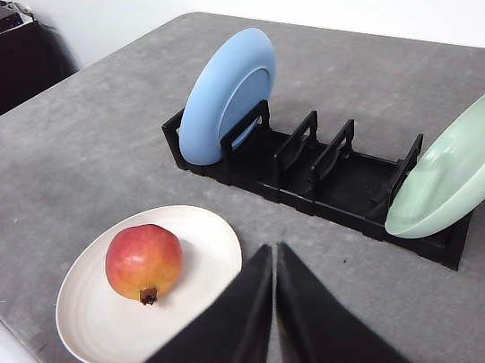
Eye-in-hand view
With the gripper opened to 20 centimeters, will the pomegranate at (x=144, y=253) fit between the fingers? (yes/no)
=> Yes
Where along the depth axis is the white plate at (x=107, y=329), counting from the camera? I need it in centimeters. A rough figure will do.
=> 42 centimeters
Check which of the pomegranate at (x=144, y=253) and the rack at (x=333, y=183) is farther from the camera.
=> The rack
